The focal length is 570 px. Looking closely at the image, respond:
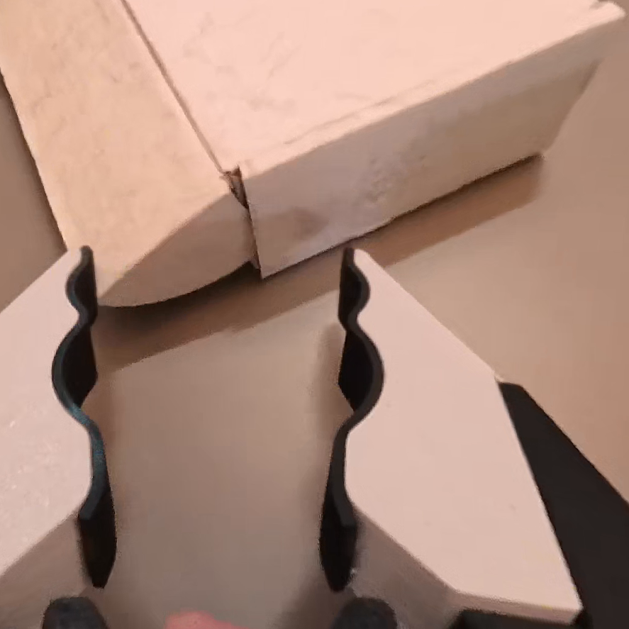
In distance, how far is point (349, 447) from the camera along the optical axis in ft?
0.268

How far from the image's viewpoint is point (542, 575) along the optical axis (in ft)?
0.229

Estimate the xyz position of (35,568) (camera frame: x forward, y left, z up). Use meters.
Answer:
(0.061, 0.032, -0.029)

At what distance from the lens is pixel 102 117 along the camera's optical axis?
15.8cm

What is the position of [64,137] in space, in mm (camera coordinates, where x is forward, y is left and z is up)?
(165, 79, 55)

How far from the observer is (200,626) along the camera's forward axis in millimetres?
144

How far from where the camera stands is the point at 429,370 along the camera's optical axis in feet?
0.319

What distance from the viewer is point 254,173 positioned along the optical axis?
134 mm

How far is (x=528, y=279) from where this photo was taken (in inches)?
7.28

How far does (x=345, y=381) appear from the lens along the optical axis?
113mm

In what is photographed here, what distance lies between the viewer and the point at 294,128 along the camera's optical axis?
0.463 feet
